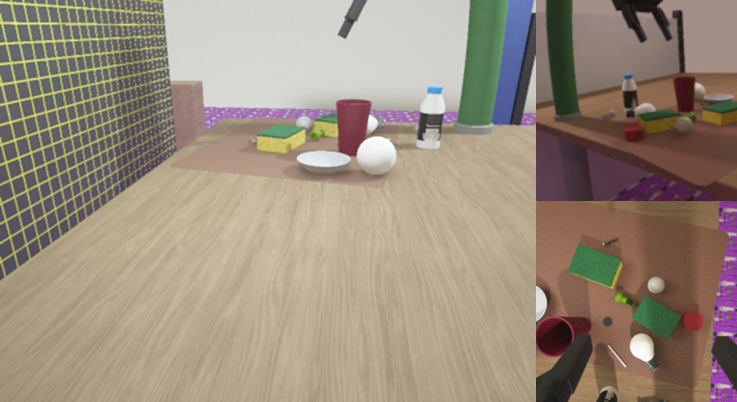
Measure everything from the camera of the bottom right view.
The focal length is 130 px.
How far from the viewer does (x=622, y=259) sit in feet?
1.109

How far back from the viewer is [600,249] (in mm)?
341

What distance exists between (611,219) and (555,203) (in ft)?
0.511

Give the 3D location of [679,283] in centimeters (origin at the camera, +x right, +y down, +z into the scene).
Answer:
(11.1, -4.5, 33.1)

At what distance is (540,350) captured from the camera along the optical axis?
229mm

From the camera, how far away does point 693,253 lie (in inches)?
13.08

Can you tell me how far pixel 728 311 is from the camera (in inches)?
39.87

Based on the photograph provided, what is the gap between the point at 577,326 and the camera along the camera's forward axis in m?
0.251

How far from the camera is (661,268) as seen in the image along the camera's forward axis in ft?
1.095

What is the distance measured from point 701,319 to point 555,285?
375mm

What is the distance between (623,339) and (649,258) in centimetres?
22.1

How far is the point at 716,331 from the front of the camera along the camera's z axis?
3.316ft

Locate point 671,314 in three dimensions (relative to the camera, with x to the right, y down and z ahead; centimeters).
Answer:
(7.9, 3.0, 28.9)

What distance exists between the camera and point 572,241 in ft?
1.129

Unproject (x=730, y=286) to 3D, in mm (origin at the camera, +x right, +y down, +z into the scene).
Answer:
(746, -119, 1019)
